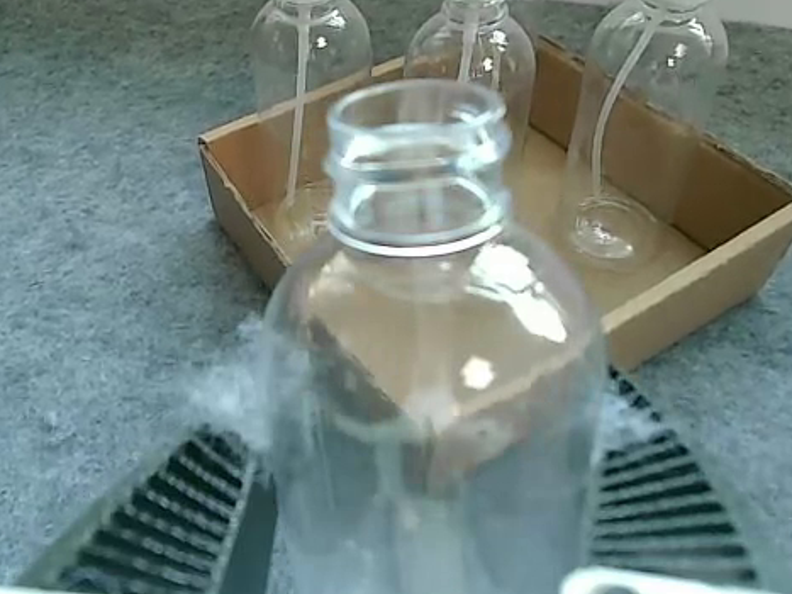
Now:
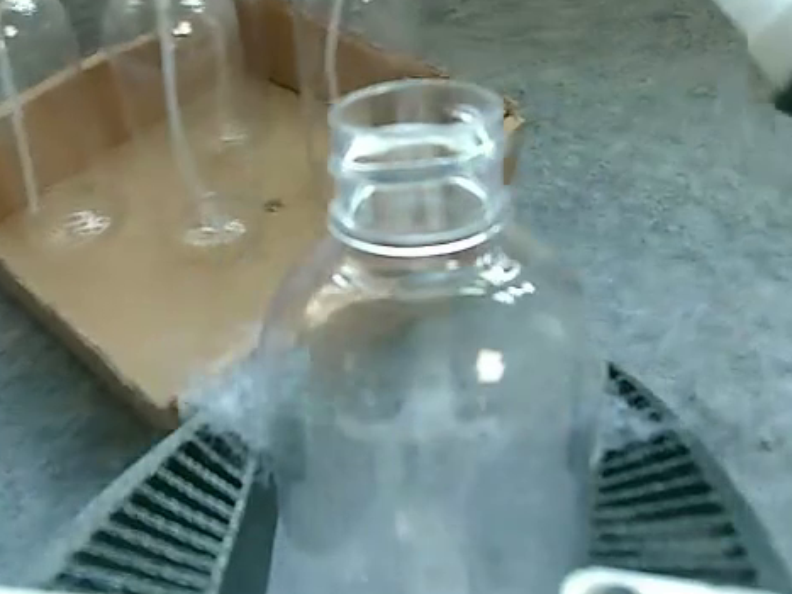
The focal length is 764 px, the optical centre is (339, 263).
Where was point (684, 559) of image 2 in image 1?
on the gripper
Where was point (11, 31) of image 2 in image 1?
[321, 42]
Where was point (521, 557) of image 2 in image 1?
moved
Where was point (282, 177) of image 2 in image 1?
[521, 213]
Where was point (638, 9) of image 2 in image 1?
out of view
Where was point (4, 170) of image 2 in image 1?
[276, 164]
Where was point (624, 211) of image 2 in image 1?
out of view
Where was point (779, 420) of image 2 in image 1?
out of view
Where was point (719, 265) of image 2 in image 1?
out of view
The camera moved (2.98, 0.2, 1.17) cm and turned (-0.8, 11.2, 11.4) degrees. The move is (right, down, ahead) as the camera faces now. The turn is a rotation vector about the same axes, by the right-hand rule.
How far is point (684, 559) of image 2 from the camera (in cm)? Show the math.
In image 1: it moves with the camera, so can't triangulate
Depth by eye ≈ 8.4 cm
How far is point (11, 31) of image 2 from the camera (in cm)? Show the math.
In image 1: (321, 42)
Lens distortion: small
With the camera's turn undone = (321, 42) rotated by (0.8, -11.2, -11.4) degrees = (123, 47)
Parallax in x = 123 - 11 = 112 px
Pixels from centre = 123 - 339 = -216 px
Depth = (focal length * move right - pixels from centre * move ahead) / parallax = (764 * 2.98 - (-216) * 1.17) / 112 = (2276.72 - (-252.72)) / 112 = 2529.44 / 112 = 22.6 cm
